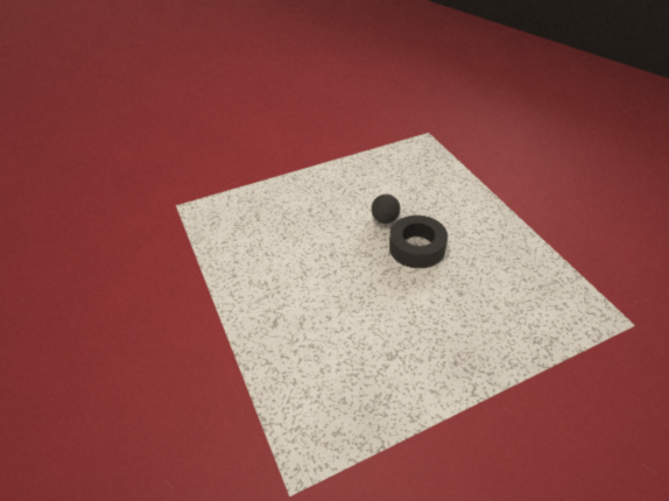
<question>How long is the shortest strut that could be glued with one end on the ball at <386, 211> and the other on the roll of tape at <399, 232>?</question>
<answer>0.3 inches</answer>
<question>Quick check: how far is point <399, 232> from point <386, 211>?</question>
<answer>1.1 inches</answer>
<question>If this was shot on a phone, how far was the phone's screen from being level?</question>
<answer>45°</answer>
